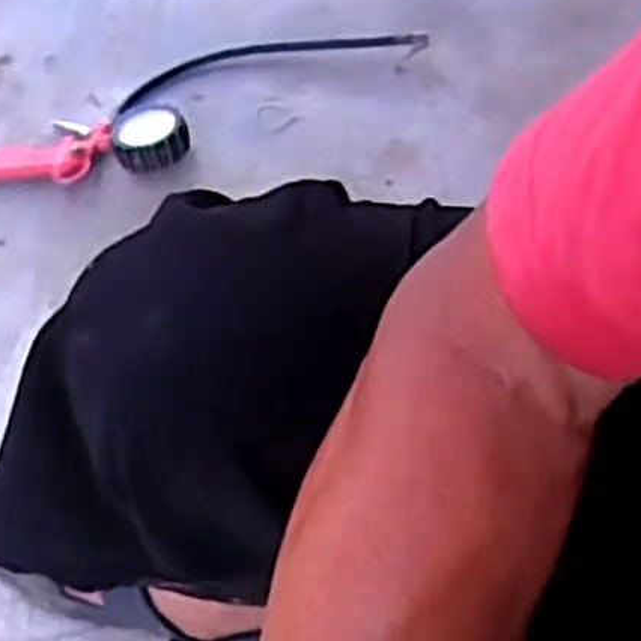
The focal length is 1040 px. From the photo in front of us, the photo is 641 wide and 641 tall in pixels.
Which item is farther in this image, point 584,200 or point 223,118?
point 223,118

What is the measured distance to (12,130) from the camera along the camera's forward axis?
1054mm

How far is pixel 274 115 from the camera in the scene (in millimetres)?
1044

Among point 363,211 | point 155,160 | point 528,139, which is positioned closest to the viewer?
point 528,139

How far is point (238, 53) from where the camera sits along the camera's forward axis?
3.530ft

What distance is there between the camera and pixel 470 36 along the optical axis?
1088mm

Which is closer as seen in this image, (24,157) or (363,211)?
(363,211)

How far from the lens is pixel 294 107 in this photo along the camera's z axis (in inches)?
41.31

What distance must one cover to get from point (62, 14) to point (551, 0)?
519mm

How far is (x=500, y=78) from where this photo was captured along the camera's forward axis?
1.07 metres

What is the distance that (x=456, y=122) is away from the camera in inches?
41.26

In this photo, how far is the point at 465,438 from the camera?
291 millimetres

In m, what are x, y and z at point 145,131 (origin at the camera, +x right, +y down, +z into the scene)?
(-0.164, -0.177, 0.985)

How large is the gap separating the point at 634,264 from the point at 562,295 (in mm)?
25

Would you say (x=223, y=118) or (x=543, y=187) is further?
(x=223, y=118)

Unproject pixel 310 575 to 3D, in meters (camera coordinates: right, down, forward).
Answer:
(-0.003, 0.073, 0.296)

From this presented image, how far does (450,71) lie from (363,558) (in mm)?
856

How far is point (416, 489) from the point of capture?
29.1 cm

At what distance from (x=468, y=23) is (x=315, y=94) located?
18.4 centimetres

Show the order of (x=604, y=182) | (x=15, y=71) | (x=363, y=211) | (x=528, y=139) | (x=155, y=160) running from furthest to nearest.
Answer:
(x=15, y=71) → (x=155, y=160) → (x=363, y=211) → (x=528, y=139) → (x=604, y=182)

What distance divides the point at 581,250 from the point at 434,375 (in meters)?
0.06

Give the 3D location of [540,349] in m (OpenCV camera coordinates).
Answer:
(0.061, 0.008, 0.290)

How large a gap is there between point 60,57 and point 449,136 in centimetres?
40.9
